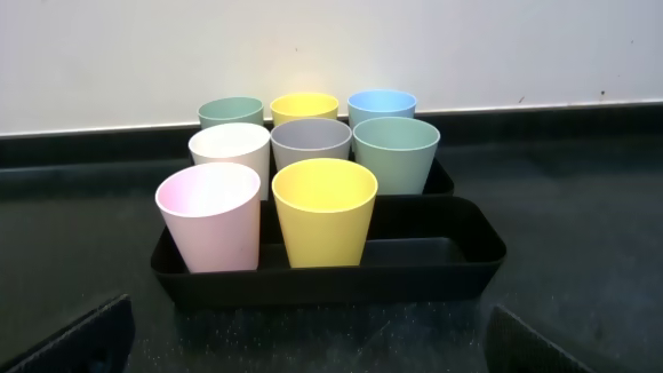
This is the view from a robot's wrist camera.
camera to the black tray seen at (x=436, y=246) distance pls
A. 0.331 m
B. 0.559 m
A
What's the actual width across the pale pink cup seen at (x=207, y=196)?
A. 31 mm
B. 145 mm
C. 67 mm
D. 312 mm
C
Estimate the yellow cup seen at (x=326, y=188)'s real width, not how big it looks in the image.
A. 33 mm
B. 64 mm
B
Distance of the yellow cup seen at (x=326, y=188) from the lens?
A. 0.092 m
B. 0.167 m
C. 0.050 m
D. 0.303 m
D
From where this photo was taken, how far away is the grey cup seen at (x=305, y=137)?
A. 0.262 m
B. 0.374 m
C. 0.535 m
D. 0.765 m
B
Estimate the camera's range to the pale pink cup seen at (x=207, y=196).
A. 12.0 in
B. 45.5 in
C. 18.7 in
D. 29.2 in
A
